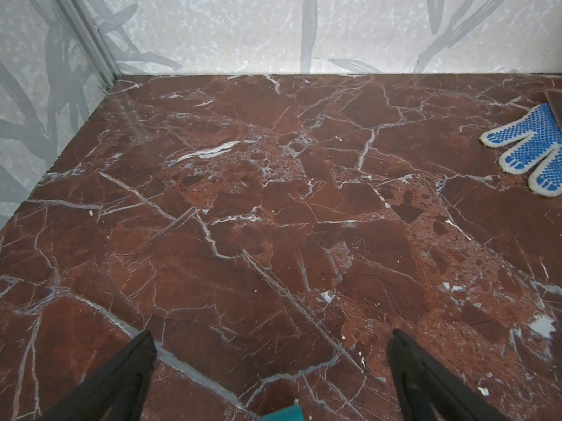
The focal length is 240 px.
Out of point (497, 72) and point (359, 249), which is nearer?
point (359, 249)

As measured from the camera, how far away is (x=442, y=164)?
30.1 cm

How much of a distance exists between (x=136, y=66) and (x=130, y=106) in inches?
5.52

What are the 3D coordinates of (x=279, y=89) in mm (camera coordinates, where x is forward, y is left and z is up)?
(398, 3, 191)

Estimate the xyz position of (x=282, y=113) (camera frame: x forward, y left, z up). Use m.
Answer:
(0.362, -0.001, 0.139)

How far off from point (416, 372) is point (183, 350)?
183mm

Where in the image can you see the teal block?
(282, 413)

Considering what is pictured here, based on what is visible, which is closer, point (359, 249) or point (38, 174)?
point (359, 249)

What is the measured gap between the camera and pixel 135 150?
0.326 m

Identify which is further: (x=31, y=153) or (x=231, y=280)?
(x=31, y=153)

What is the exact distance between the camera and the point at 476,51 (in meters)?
0.418

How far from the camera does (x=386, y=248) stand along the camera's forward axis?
0.797 ft

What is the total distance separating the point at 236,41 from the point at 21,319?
46.6 cm

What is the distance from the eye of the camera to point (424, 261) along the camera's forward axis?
23.6cm

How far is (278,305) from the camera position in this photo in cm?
21.4

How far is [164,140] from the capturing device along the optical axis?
1.101ft

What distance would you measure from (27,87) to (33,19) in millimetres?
97

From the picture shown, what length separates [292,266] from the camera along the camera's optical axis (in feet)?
0.767
